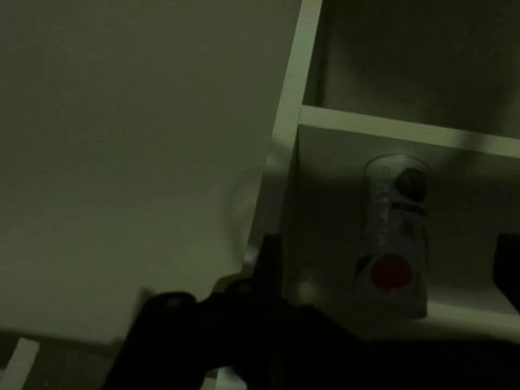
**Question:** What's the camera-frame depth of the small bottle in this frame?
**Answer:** 222 mm

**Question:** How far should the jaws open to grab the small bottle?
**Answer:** 35 mm

